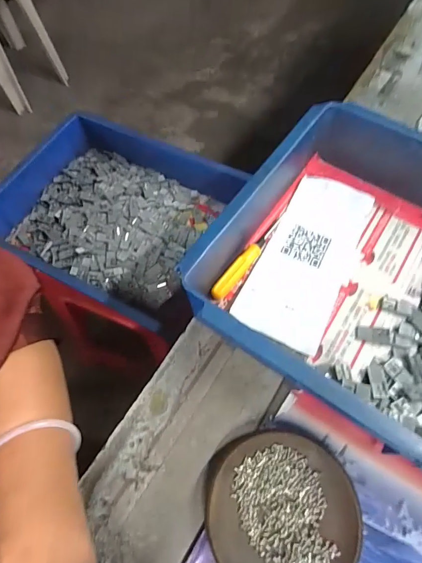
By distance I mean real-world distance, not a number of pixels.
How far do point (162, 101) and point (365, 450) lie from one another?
154.5 centimetres

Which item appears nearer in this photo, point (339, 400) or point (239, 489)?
point (339, 400)

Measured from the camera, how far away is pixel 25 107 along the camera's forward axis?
1.48 meters

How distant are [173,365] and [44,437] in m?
0.12

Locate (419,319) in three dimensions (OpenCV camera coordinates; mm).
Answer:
(196, 36, 341)

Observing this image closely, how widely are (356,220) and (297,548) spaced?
31.5cm

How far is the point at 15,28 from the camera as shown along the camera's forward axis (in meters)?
1.65

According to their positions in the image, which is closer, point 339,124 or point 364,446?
point 364,446

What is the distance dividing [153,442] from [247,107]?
58.09 inches

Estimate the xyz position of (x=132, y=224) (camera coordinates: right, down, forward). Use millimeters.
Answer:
(-127, -92, 581)

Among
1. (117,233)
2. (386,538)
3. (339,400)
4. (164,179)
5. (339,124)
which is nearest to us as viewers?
(339,400)

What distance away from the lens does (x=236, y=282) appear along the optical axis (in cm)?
36.3

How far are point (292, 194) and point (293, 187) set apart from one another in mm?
11

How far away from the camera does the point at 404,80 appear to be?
0.54m

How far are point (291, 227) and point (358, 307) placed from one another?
0.363ft

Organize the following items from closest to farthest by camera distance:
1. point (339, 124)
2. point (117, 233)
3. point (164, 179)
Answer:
point (339, 124) → point (117, 233) → point (164, 179)

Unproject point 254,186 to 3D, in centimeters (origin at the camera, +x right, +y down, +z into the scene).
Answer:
(3.9, -8.7, 33.4)

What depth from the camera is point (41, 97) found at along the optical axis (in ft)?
4.96

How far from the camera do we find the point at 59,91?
1.53 meters

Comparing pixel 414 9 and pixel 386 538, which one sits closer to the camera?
pixel 386 538

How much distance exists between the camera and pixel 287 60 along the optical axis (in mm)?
1558

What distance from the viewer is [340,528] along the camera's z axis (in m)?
0.27

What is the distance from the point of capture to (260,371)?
1.087ft
